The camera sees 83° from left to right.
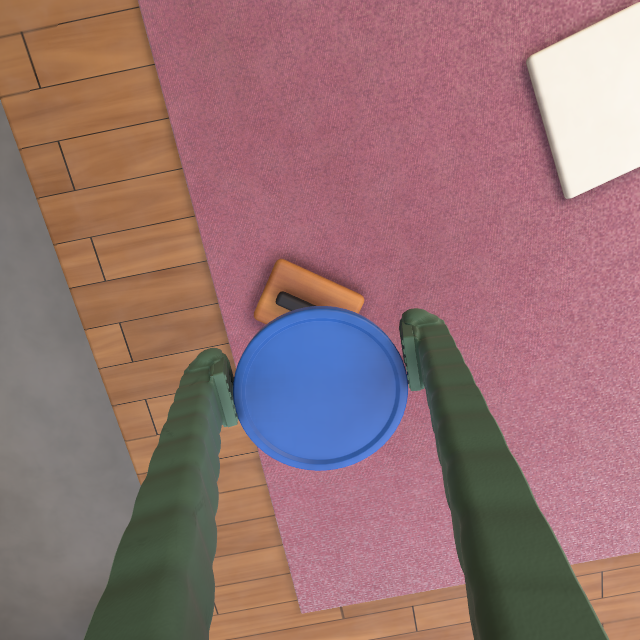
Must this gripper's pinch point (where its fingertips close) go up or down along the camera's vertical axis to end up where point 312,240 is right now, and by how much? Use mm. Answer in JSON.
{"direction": "up", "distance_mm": 132}

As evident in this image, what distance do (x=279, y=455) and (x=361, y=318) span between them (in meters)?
0.095

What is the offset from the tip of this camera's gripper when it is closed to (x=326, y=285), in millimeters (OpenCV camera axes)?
(10, -71, 239)

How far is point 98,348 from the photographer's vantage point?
0.514 m

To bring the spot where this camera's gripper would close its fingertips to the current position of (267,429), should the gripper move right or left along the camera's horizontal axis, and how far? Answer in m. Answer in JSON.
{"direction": "left", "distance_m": 0.029}

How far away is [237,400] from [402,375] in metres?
0.095

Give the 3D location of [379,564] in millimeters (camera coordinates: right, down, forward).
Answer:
(101, 415, 608)

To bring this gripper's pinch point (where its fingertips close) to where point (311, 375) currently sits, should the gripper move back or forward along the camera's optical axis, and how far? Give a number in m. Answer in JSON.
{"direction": "back", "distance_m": 0.029}

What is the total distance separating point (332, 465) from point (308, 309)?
0.097 metres

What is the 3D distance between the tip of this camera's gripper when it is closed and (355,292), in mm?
262

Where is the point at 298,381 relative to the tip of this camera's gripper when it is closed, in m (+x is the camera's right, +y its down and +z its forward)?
(-0.010, 0.009, -0.029)

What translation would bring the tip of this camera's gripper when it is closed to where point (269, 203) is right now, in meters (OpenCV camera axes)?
(-0.064, -0.178, 0.236)

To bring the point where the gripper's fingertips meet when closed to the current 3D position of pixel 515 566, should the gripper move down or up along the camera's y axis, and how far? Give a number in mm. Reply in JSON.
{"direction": "down", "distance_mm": 19}

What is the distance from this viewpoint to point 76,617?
1.549m

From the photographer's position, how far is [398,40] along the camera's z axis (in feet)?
1.409

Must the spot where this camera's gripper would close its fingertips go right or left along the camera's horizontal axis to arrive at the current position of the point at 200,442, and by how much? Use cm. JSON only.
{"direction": "left", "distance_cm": 4.2}

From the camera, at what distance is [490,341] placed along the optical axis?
52.1 centimetres

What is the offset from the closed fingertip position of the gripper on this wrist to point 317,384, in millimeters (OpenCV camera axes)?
(0, 11, -28)

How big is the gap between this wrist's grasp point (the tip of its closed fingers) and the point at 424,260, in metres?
0.315

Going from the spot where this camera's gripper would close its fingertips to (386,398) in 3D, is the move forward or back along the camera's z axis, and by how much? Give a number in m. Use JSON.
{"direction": "back", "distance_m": 0.024}
